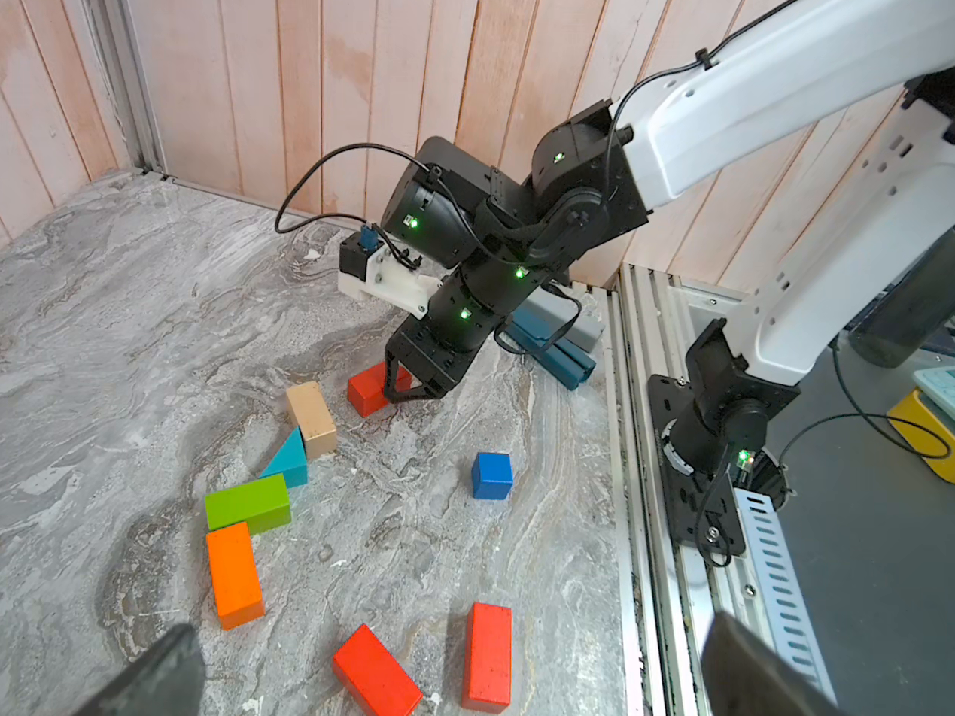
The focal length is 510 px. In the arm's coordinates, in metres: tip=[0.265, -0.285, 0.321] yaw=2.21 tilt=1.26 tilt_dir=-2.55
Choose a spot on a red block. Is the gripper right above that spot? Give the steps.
Red block: pixel (372, 674)
Going straight down, the gripper lands: below the image
Gap right in the image: about -0.016 m
Gap up in the image: about 0.063 m
Image right, in the arm's axes = (cos(yaw), sin(yaw)) = (cos(2.21), sin(2.21)) = (-0.597, 0.803)
Image up, in the arm's axes = (-sin(yaw), cos(yaw)) = (-0.803, -0.597)
Move = gap right * image right + gap up * image up = -0.016 * (-0.597, 0.803) + 0.063 * (-0.803, -0.597) = (-0.041, -0.050) m
Target = tip + move = (0.265, -0.285) + (-0.041, -0.050) = (0.224, -0.335) m
Distance to move = sqrt((-0.041)^2 + (-0.050)^2) = 0.065 m
Lined up (within 0.02 m)? 0.065 >= 0.02, so no
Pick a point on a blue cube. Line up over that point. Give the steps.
Blue cube: pixel (492, 480)
Going straight down, the gripper lands: below the image
Gap right in the image: about 0.073 m
Gap up in the image: about 0.207 m
Image right, in the arm's axes = (cos(yaw), sin(yaw)) = (cos(2.21), sin(2.21)) = (-0.597, 0.803)
Image up, in the arm's axes = (-sin(yaw), cos(yaw)) = (-0.803, -0.597)
Move = gap right * image right + gap up * image up = 0.073 * (-0.597, 0.803) + 0.207 * (-0.803, -0.597) = (-0.210, -0.065) m
Target = tip + move = (0.265, -0.285) + (-0.210, -0.065) = (0.055, -0.350) m
Distance to move = sqrt((-0.210)^2 + (-0.065)^2) = 0.220 m
Lined up to begin with (within 0.02 m)? 0.220 >= 0.02, so no
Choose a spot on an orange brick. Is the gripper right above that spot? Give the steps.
Orange brick: pixel (232, 552)
Going straight down, the gripper lands: below the image
Gap right in the image: about -0.125 m
Gap up in the image: about 0.132 m
Image right, in the arm's axes = (cos(yaw), sin(yaw)) = (cos(2.21), sin(2.21)) = (-0.597, 0.803)
Image up, in the arm's axes = (-sin(yaw), cos(yaw)) = (-0.803, -0.597)
Move = gap right * image right + gap up * image up = -0.125 * (-0.597, 0.803) + 0.132 * (-0.803, -0.597) = (-0.031, -0.179) m
Target = tip + move = (0.265, -0.285) + (-0.031, -0.179) = (0.234, -0.464) m
Distance to move = sqrt((-0.031)^2 + (-0.179)^2) = 0.182 m
Lined up (within 0.02 m)? 0.182 >= 0.02, so no
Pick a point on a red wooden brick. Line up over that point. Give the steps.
Red wooden brick: pixel (367, 386)
Going straight down, the gripper lands: below the image
Gap right in the image: about -0.047 m
Gap up in the image: about 0.293 m
Image right, in the arm's axes = (cos(yaw), sin(yaw)) = (cos(2.21), sin(2.21)) = (-0.597, 0.803)
Image up, in the arm's axes = (-sin(yaw), cos(yaw)) = (-0.803, -0.597)
Move = gap right * image right + gap up * image up = -0.047 * (-0.597, 0.803) + 0.293 * (-0.803, -0.597) = (-0.207, -0.213) m
Target = tip + move = (0.265, -0.285) + (-0.207, -0.213) = (0.058, -0.498) m
Distance to move = sqrt((-0.207)^2 + (-0.213)^2) = 0.297 m
Lined up to begin with (within 0.02 m)? 0.297 >= 0.02, so no
